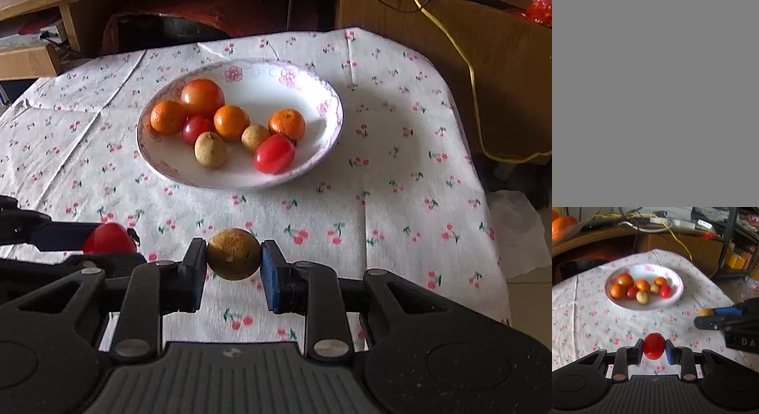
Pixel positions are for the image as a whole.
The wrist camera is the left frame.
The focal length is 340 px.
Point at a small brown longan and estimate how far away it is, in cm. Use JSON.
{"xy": [233, 254], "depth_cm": 13.4}
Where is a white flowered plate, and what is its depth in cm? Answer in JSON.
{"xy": [320, 99], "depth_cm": 30.2}
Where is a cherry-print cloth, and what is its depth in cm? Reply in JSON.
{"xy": [388, 199], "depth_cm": 24.4}
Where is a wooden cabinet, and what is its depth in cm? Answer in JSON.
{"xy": [426, 35], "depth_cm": 35.1}
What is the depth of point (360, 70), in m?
0.356
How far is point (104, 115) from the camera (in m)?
0.371
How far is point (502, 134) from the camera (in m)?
0.393
